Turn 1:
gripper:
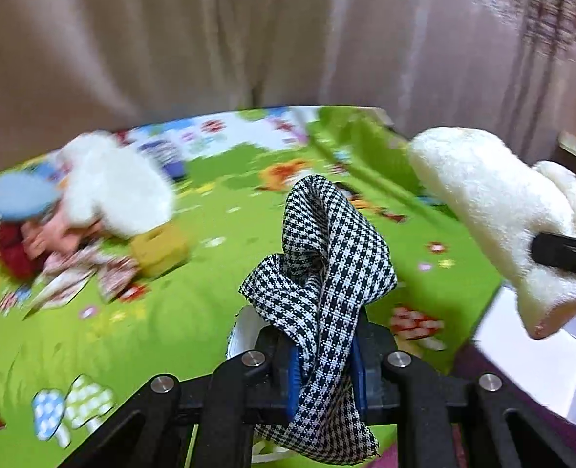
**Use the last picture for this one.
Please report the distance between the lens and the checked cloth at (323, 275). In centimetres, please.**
10.2

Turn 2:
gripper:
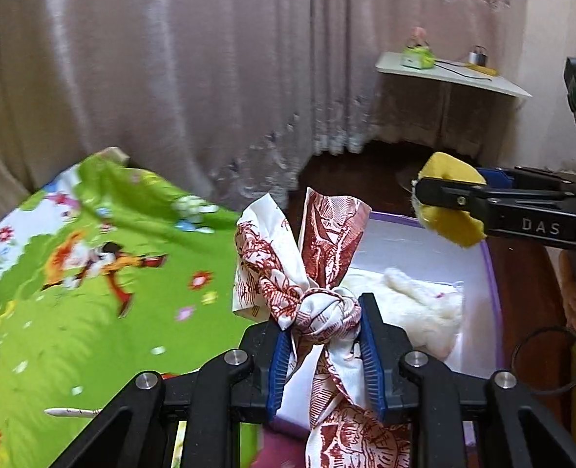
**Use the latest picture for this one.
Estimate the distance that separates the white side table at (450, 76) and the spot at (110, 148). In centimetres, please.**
121.3

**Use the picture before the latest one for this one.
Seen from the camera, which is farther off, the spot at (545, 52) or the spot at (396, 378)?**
spot at (545, 52)

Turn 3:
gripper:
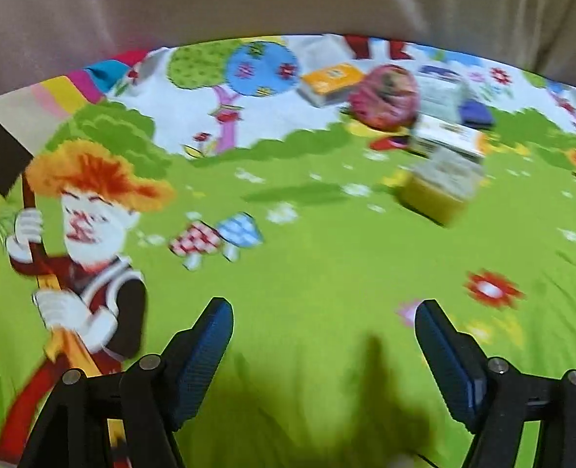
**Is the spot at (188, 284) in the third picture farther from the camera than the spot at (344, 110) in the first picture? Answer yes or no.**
No.

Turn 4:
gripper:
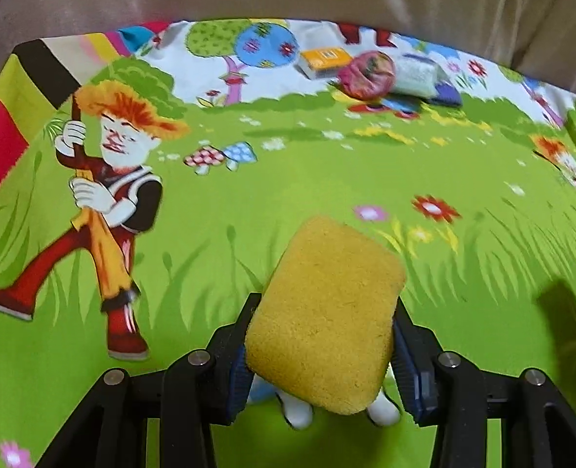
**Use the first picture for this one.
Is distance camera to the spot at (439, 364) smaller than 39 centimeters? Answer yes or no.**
Yes.

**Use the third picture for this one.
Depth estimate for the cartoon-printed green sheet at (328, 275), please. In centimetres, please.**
18.0

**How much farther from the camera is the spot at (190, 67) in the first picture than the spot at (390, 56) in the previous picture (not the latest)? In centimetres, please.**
14.5

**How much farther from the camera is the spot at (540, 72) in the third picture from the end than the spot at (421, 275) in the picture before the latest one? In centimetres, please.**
63.2

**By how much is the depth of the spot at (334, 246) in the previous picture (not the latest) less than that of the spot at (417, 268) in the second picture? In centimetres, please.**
21.4

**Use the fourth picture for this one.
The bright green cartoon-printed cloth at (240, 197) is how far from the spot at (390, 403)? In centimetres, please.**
17.3

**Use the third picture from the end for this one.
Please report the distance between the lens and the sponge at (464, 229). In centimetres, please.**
17.8

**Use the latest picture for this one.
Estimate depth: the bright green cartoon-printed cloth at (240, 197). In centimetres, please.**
22.7

